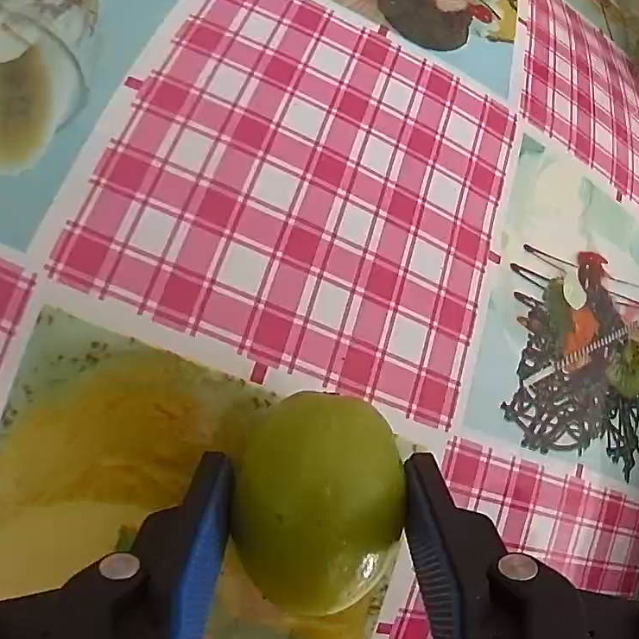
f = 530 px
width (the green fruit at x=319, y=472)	3.7 cm.
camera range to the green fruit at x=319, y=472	10.4 cm.
